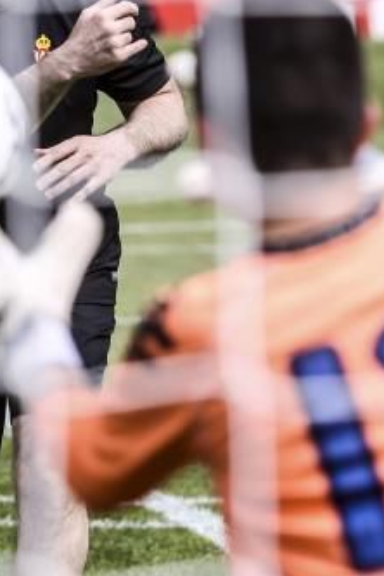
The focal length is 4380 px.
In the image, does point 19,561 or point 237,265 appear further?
point 19,561

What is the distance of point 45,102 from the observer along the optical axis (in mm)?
8510

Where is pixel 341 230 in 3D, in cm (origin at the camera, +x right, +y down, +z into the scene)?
(20, -8, 580)

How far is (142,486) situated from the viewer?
5.88 m

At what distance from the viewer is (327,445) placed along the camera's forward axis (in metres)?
5.74

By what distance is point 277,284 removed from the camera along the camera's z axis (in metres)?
5.77

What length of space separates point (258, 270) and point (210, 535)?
22.4 feet

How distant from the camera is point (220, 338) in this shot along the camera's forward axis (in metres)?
5.68

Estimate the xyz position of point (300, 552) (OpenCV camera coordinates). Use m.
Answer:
(0.14, 0.35, 5.83)

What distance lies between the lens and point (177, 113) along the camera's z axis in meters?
9.62

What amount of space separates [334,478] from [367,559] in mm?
114

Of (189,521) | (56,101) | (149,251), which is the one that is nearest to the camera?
(56,101)

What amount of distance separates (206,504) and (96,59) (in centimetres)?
516

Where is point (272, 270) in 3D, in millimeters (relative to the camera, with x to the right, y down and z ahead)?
(106, -23, 5794)

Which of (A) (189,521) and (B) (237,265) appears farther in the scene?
(A) (189,521)

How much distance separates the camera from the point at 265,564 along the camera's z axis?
19.6 ft

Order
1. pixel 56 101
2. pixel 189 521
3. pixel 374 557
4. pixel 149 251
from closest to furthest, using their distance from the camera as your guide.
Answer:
pixel 374 557, pixel 56 101, pixel 189 521, pixel 149 251

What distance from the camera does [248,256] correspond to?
5868mm

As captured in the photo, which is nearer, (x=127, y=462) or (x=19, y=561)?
(x=127, y=462)

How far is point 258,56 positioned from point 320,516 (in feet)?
2.00

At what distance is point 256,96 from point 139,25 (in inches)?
153

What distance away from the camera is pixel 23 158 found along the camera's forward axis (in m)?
7.06

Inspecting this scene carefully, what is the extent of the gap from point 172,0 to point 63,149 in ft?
117
